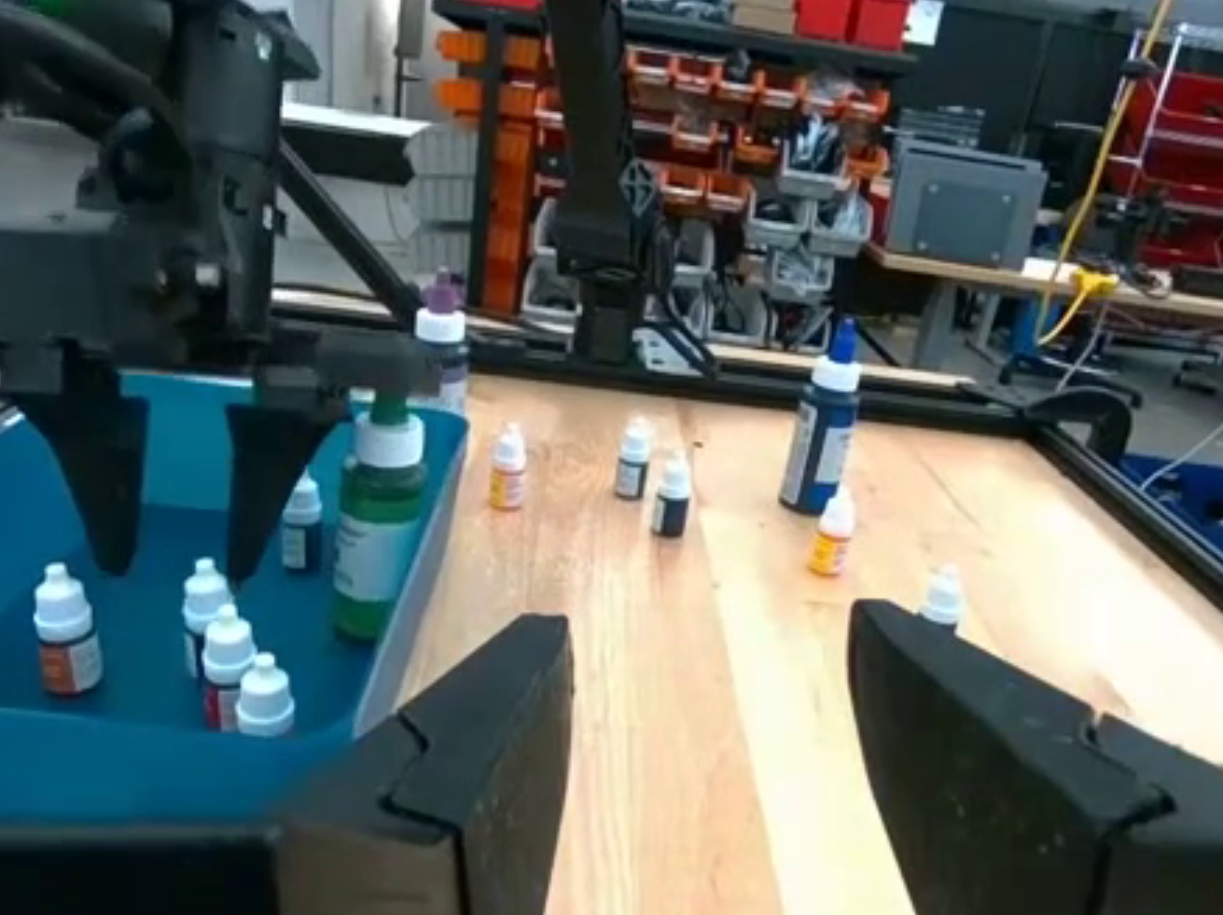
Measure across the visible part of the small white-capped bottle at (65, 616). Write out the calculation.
Real size: about 4.8 cm
Endpoints: (59, 562), (75, 693)
Size in the image = sqrt((75 - 59)^2 + (693 - 562)^2) = 132 px
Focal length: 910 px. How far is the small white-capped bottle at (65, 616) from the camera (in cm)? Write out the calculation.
Depth = focal length * real size / size in the image = 910 * 4.8 / 132 = 33.1 cm
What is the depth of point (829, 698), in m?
0.386
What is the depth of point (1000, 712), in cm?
7.6
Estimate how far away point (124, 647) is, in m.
0.350
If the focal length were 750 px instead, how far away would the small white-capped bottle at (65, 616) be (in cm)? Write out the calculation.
Depth = focal length * real size / size in the image = 750 * 4.8 / 132 = 27.3 cm
